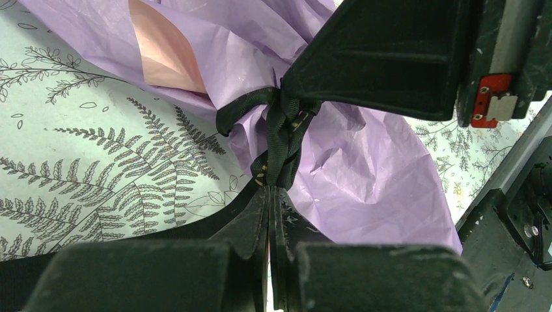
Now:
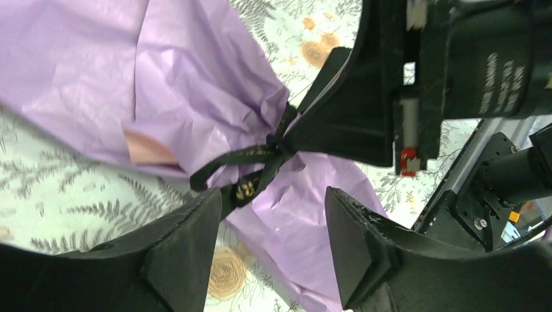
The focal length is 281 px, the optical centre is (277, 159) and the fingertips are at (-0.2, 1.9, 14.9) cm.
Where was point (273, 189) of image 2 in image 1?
[315, 150]
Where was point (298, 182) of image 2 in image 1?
[351, 145]
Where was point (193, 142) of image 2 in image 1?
[227, 61]
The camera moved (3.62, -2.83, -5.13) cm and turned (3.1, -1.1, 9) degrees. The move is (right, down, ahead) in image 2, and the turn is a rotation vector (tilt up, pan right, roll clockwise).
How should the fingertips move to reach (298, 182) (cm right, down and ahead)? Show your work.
Match in image 1: (351, 145)
Lens distortion: small
Corrected for the turn = (351, 145) rotated by (-3.1, 1.1, -9) degrees = (355, 148)
Disparity in x = 355 − 298 = 57 px
Pixels from centre = 355 − 277 = 78 px
Depth = (focal length × move right − pixels from centre × move ahead) ÷ disparity = (281 × 3.62 − 78 × (-5.13)) ÷ 57 = (1017.22 − (-400.14)) ÷ 57 = 1417.36 ÷ 57 = 24.9 cm
Right of the camera = (x − centre x) × depth ÷ focal length = (298 − 277) × 24.9 ÷ 281 = 1.9 cm
Down from the camera = (y − centre y) × depth ÷ focal length = (182 − 159) × 24.9 ÷ 281 = 2.0 cm
Offset = (right, down, depth) − fingertips = (1.9, 2.0, 24.9) − (-0.2, 1.9, 14.9) = (2.1, 0.1, 10.0) cm
Between the fingers? no
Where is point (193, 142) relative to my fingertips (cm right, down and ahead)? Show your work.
Match in image 1: (227, 61)
Lens distortion: small
Corrected for the turn = (227, 61) rotated by (-3.1, 1.1, -9) degrees = (220, 86)
Disparity in y = 86 − 142 = -56 px
Pixels from centre = 86 − 159 = -73 px
Depth = (focal length × move down − pixels from centre × move ahead) ÷ disparity = (281 × (-2.83) − (-73) × (-5.13)) ÷ (-56) = (-795.23 − 374.49) ÷ (-56) = -1169.72 ÷ (-56) = 20.9 cm
Right of the camera = (x − centre x) × depth ÷ focal length = (193 − 277) × 20.9 ÷ 281 = -6.2 cm
Down from the camera = (y − centre y) × depth ÷ focal length = (142 − 159) × 20.9 ÷ 281 = -1.3 cm
Offset = (right, down, depth) − fingertips = (-6.2, -1.3, 20.9) − (-0.2, 1.9, 14.9) = (-6.0, -3.2, 6.0) cm
Between the fingers? no
